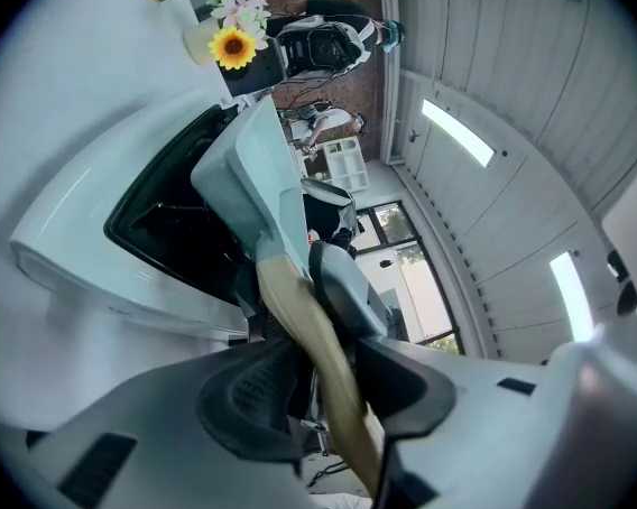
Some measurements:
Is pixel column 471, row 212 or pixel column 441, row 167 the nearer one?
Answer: pixel column 471, row 212
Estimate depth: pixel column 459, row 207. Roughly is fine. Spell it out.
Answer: two hundred twenty-one centimetres
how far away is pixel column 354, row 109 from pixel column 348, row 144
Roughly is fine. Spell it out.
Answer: seventy-two centimetres
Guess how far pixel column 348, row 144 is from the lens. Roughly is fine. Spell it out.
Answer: three hundred five centimetres
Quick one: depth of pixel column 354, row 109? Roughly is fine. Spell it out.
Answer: two hundred sixty-seven centimetres
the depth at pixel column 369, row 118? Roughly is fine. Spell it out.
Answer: two hundred eighty-seven centimetres
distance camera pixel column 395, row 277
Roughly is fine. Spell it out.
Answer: two hundred eighty-eight centimetres
